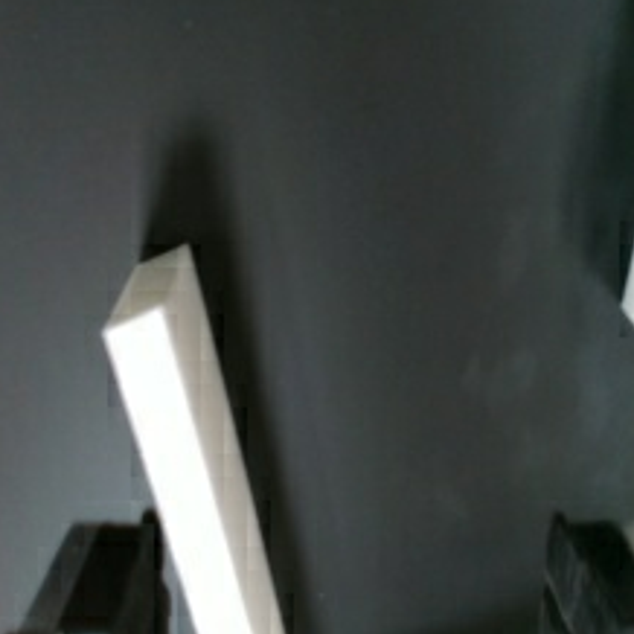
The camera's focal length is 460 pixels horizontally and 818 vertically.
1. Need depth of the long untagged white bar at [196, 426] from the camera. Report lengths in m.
0.162 metres
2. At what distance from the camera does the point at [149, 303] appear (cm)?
14.8 centimetres
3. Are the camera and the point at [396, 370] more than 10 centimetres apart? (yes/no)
Yes
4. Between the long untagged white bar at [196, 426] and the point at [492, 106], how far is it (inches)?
4.7 inches
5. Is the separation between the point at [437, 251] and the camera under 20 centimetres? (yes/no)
Yes
